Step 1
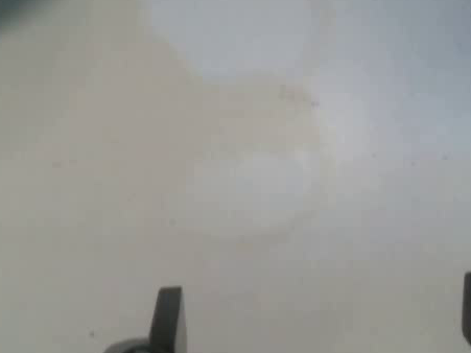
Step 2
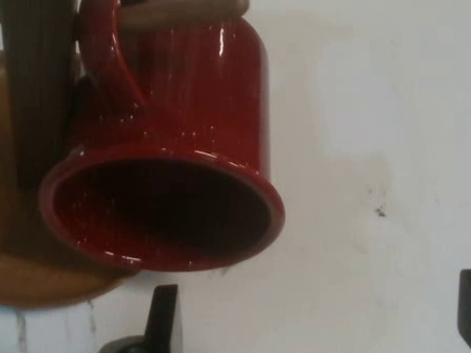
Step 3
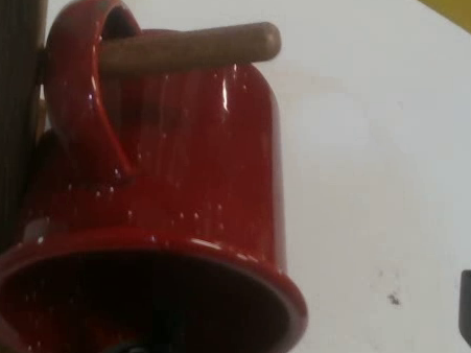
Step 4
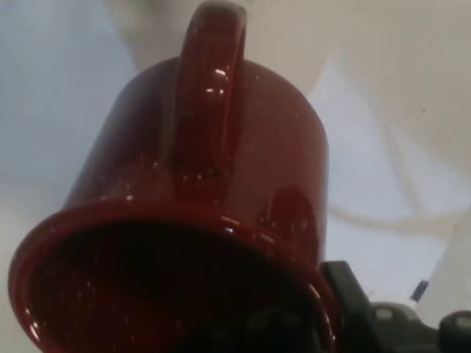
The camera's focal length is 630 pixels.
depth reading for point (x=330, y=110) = 28 cm
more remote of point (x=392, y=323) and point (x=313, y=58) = point (x=313, y=58)
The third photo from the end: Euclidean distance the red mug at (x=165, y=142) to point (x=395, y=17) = 28 cm
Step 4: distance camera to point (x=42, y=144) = 29 cm
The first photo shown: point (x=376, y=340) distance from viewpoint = 33 cm
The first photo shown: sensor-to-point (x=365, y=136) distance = 35 cm
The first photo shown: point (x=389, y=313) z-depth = 34 cm
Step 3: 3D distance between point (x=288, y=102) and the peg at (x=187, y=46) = 21 cm
